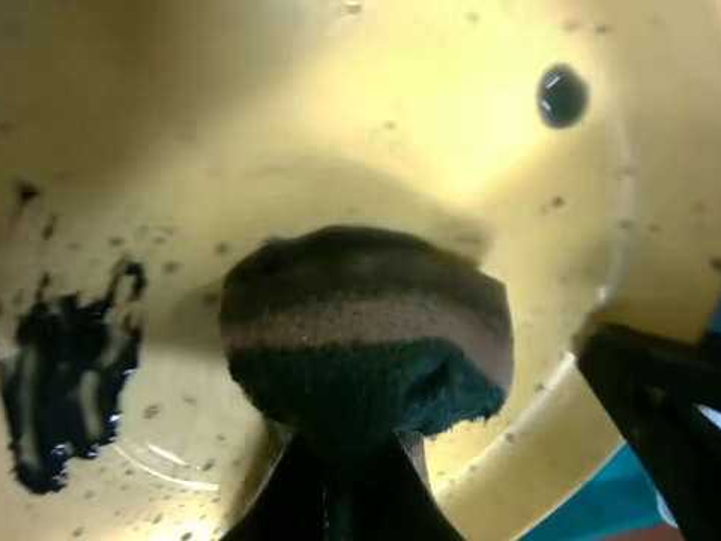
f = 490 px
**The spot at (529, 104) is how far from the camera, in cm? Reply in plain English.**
The distance from the camera to the spot at (529, 104) is 8.6 cm.

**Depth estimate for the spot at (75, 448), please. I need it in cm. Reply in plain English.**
The distance between the lens and the spot at (75, 448) is 9.3 cm.

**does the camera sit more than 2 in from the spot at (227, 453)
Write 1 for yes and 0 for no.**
1

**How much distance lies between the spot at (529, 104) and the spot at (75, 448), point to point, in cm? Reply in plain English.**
Between the spot at (529, 104) and the spot at (75, 448), the distance is 10.7 cm.

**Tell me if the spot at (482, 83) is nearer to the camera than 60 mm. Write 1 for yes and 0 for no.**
0

